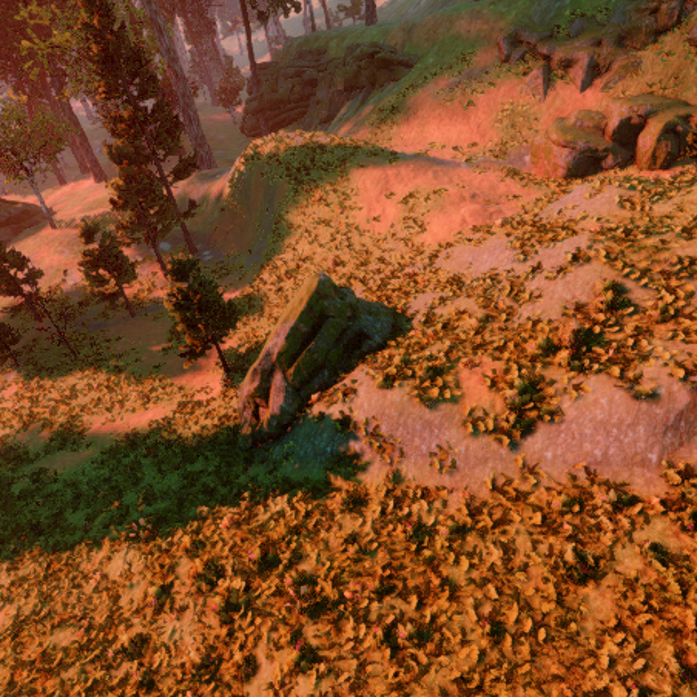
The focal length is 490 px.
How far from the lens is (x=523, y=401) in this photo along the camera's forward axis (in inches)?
453

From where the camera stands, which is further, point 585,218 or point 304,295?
point 585,218

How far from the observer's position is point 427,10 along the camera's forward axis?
206ft

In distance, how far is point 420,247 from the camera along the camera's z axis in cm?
2403

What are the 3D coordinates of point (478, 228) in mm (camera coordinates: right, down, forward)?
(5617, -5179, 22135)

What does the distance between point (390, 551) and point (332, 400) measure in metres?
4.95

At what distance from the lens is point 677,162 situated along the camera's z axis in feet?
87.1

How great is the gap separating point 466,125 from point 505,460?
1069 inches

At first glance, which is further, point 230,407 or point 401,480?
point 230,407

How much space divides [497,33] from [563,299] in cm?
2802

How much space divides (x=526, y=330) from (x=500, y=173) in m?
18.3

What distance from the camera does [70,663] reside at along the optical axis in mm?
11159

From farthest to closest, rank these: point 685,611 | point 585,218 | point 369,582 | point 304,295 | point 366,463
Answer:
point 585,218 → point 304,295 → point 366,463 → point 369,582 → point 685,611

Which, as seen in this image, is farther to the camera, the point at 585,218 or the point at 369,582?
the point at 585,218

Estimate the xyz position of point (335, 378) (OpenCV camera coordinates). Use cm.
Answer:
(-44, 95, 1523)

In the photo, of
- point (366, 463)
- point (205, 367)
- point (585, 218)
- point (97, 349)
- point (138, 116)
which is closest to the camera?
point (366, 463)

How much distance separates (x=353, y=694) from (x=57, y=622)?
8.96m

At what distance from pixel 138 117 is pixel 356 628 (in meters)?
30.4

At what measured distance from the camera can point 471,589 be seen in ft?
31.4

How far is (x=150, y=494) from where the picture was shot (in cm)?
1574

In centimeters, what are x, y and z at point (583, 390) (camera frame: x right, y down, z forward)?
(510, 95, 1109)

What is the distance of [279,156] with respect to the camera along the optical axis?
106 ft

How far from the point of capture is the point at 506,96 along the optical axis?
31.9 metres
